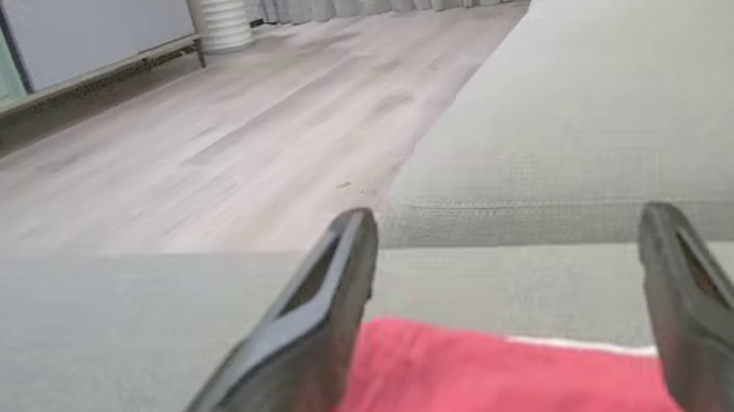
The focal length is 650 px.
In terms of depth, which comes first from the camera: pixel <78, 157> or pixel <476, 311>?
Pixel <476, 311>
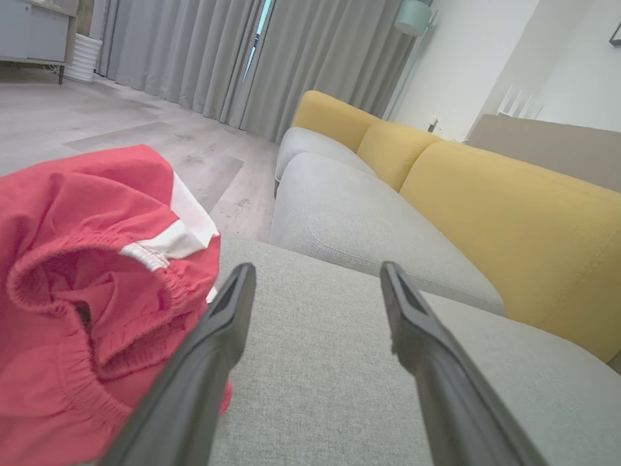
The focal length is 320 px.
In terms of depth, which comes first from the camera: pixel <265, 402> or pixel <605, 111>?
Pixel <265, 402>
